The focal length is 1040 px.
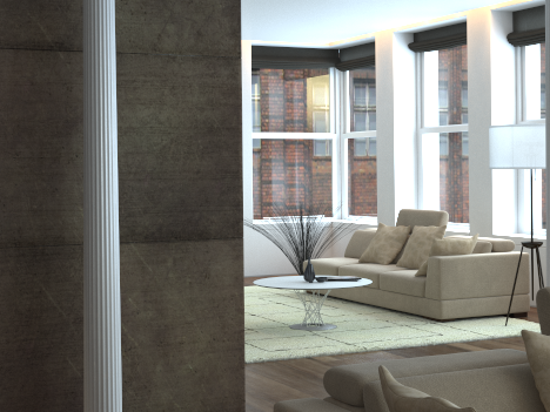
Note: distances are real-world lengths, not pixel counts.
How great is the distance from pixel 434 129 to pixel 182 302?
7.14 meters

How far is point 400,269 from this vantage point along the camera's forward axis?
33.5ft

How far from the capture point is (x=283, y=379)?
6875mm

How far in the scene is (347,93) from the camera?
1411 cm

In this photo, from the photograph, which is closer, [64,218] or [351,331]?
[64,218]

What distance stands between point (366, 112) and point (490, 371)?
10.3 m

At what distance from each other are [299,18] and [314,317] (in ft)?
11.2

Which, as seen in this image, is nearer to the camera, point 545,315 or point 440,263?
point 545,315

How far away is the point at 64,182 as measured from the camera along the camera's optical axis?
5.35 m

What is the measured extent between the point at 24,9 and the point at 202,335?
197 cm

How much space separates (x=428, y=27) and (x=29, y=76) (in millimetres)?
7536

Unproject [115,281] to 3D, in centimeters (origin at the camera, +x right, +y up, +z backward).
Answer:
(-79, -37, -518)

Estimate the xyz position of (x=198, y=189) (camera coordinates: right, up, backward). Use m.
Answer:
(-0.42, 0.09, -5.68)

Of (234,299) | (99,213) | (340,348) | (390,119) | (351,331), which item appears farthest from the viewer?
(390,119)

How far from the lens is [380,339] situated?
27.2 ft

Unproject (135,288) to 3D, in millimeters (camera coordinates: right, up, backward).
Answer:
(-739, -435, -5539)

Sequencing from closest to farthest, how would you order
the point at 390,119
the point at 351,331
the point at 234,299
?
1. the point at 234,299
2. the point at 351,331
3. the point at 390,119

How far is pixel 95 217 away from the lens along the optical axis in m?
5.13

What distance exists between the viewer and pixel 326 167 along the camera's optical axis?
14.2 metres

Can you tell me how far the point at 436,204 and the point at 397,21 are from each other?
7.34 ft

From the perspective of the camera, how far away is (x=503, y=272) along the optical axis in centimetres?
945

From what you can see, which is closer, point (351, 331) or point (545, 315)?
point (545, 315)

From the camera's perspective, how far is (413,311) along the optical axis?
9.55 m
